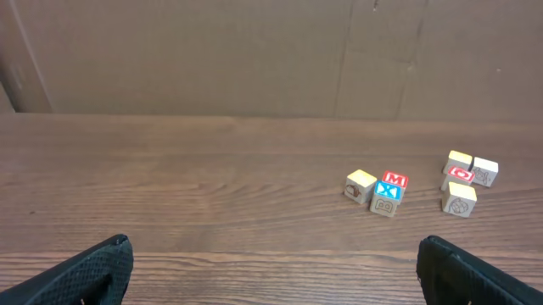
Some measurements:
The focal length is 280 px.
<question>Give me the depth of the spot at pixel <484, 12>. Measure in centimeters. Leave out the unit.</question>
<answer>53.1</answer>
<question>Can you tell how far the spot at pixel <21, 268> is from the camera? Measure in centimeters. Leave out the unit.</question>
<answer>26.6</answer>
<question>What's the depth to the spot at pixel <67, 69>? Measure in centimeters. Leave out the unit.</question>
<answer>58.4</answer>
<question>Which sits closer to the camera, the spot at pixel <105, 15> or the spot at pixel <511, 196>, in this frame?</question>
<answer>spot at pixel <511, 196></answer>
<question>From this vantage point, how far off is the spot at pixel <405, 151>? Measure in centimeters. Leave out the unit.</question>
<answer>49.7</answer>
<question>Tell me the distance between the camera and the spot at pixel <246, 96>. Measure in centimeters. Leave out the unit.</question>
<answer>60.6</answer>
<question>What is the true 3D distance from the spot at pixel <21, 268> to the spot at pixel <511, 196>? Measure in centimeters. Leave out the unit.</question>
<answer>60.5</answer>
